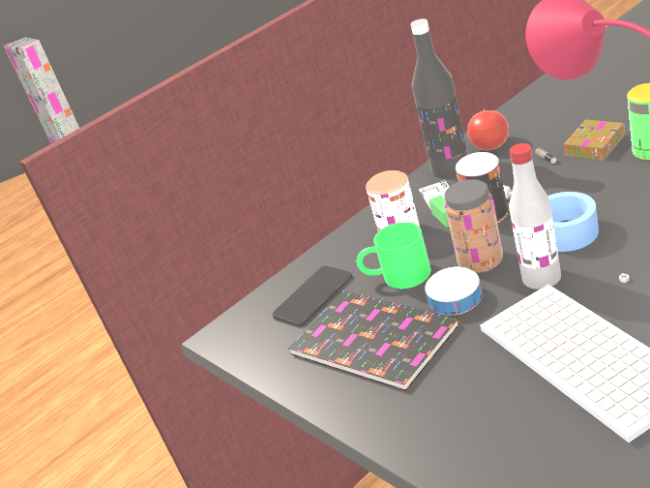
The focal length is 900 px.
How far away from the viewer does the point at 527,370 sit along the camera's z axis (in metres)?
1.238

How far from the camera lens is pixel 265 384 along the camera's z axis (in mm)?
1363

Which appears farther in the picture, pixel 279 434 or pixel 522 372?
pixel 279 434

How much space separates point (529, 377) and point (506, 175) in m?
0.543

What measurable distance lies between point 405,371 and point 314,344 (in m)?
0.171

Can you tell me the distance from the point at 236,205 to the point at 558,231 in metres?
0.720

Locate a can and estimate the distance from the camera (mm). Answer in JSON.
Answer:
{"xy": [454, 290], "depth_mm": 1370}

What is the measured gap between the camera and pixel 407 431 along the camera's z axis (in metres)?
1.205

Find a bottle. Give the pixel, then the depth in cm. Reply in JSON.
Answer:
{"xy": [436, 106], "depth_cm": 163.6}

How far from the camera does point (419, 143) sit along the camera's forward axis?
219.7 cm

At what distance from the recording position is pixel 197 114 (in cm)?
175.6

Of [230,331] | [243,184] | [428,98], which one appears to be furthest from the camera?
[243,184]

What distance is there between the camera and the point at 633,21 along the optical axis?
81.82 inches

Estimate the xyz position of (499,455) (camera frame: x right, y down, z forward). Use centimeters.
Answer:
(21.9, 26.5, 112.8)

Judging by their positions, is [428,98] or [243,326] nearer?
[243,326]

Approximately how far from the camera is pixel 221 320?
1533mm

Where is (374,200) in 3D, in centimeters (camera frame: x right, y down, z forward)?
(8.5, -7.4, 154.1)

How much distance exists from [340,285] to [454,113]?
400 mm

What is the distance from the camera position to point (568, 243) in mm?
1424
